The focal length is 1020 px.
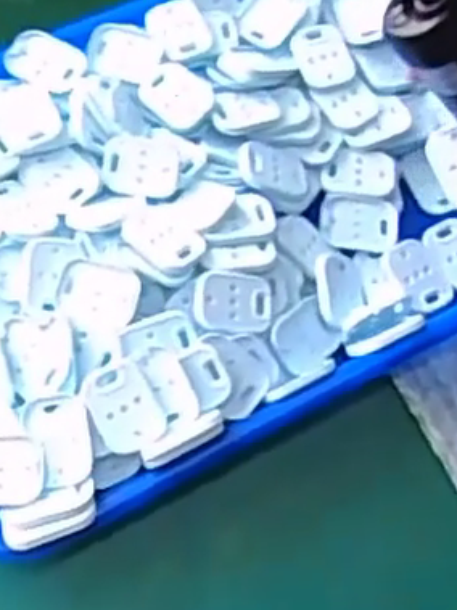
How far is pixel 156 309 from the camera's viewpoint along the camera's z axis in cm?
50.2

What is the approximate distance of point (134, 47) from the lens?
55.5 cm

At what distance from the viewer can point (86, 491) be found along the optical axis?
46.4cm

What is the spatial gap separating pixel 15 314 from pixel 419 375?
0.206 meters

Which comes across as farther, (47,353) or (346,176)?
(346,176)

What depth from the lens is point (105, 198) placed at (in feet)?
1.723

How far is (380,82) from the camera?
569 mm

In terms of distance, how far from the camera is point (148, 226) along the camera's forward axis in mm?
509

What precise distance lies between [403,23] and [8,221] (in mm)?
228

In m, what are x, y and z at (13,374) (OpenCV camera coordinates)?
(-0.100, 0.031, 0.482)

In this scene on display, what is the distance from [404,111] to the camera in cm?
55.9

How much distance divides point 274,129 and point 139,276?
0.394 ft

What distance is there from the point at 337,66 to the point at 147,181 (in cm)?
13.5

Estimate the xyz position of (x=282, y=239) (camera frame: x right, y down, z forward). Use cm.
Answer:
(2.8, -3.5, 53.2)

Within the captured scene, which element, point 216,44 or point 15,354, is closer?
point 15,354

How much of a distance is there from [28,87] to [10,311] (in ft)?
0.413

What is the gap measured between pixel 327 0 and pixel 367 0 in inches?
0.94

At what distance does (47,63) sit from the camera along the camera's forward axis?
54.1 cm

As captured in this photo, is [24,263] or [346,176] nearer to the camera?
[24,263]

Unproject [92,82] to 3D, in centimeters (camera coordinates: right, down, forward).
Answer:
(-7.4, -12.0, 54.2)

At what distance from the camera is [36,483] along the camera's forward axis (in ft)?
1.519
